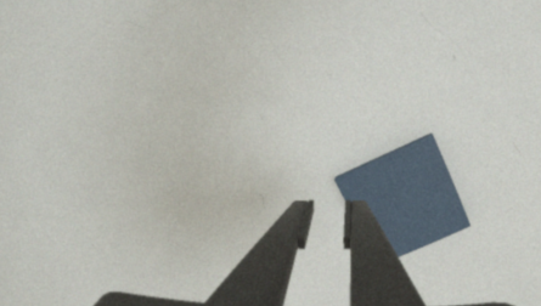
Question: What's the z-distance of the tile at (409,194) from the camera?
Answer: 9.0 in

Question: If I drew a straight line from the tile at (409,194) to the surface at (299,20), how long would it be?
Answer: 5.4 in

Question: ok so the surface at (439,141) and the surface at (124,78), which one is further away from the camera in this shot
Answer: the surface at (124,78)

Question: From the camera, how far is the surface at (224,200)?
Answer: 10.9 in

